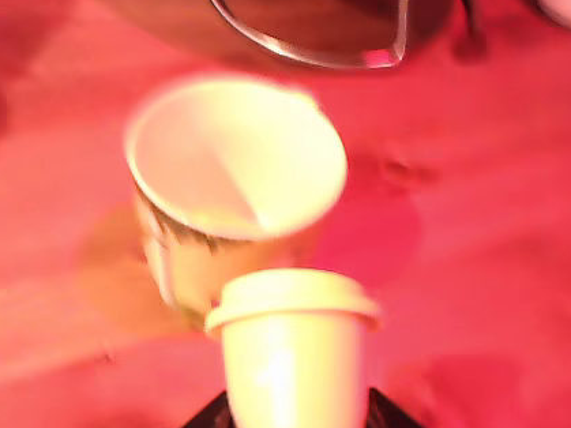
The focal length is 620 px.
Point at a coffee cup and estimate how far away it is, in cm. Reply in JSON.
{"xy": [235, 172], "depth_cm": 28.3}
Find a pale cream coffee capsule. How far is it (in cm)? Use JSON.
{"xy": [293, 376], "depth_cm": 11.2}
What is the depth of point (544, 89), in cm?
41.4
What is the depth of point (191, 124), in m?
0.257
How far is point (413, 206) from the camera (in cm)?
33.6
